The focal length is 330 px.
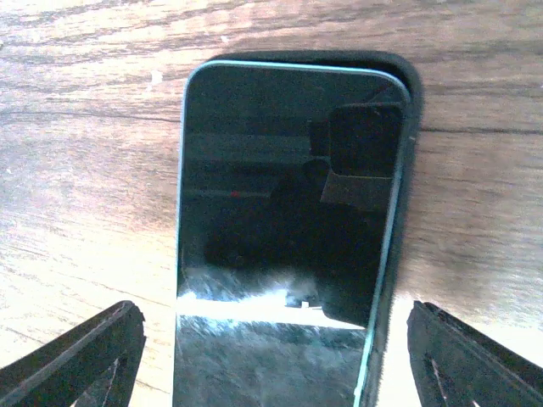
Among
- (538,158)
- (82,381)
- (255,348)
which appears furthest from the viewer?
(255,348)

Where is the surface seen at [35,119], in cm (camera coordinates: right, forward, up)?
(-11.6, 16.2, 4.2)

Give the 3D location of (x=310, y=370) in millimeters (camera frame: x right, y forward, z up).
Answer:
(14, 116, -59)

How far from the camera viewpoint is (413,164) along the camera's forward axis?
0.344 ft

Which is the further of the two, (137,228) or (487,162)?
(137,228)

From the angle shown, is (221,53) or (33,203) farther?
(33,203)

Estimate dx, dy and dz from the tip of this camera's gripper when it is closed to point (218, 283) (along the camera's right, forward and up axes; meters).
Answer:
(-0.020, 0.023, 0.006)

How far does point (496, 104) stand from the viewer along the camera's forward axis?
3.68 inches

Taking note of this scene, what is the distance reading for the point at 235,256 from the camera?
11.5 centimetres

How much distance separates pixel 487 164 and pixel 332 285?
0.060 metres

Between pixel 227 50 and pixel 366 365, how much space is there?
0.120m

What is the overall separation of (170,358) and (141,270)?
0.155 feet

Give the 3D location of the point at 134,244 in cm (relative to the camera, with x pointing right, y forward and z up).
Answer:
(-6.4, 15.6, -1.9)

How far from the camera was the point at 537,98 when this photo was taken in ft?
0.295

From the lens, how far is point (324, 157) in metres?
0.102

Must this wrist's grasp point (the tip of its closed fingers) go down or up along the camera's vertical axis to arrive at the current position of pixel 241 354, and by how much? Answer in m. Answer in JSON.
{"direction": "down", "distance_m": 0.021}

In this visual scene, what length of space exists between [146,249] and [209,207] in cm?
5.7

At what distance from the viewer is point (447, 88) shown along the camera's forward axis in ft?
0.318

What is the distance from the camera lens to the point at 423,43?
9.7cm

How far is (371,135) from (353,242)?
0.109 feet

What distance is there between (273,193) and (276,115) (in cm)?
2.5

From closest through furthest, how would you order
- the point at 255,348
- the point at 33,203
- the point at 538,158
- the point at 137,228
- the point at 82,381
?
the point at 82,381, the point at 538,158, the point at 255,348, the point at 137,228, the point at 33,203

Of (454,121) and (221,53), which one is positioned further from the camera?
(221,53)

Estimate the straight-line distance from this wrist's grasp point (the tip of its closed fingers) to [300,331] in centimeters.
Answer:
2.3

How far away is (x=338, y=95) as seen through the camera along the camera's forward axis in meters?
0.097

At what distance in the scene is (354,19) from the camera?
0.334 ft

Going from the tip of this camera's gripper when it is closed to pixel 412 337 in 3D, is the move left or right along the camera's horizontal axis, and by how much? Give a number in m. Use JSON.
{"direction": "right", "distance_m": 0.039}
